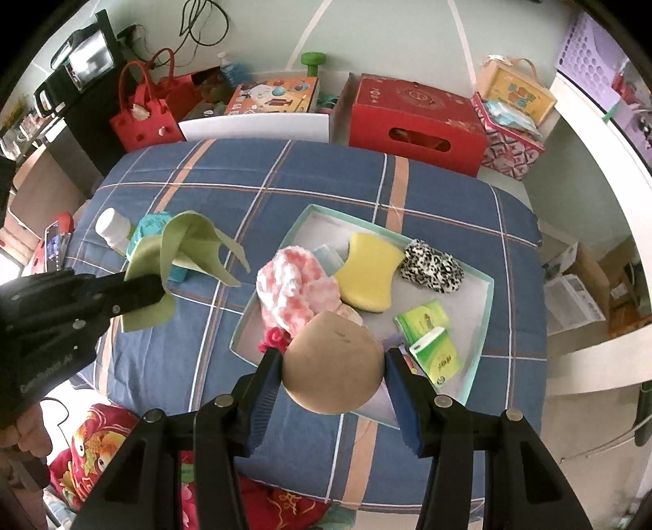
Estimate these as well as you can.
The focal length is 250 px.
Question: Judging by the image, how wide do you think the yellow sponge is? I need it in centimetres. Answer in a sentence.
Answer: The real width of the yellow sponge is roughly 6 cm.

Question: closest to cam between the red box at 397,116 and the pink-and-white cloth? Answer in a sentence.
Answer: Between the red box at 397,116 and the pink-and-white cloth, the one more in the foreground is the pink-and-white cloth.

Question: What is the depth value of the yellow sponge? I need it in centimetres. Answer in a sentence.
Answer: The camera is separated from the yellow sponge by 29 cm.

